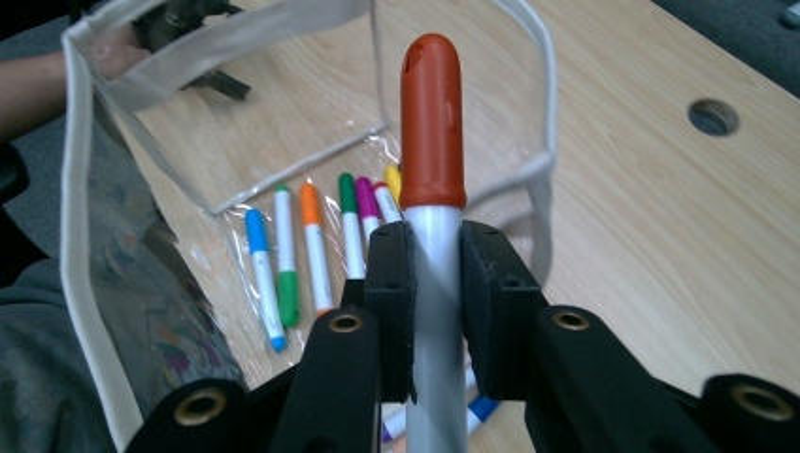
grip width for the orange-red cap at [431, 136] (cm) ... 1.9
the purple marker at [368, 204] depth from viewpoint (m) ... 0.378
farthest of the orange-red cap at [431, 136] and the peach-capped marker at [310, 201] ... peach-capped marker
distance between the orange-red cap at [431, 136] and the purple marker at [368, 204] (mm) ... 255
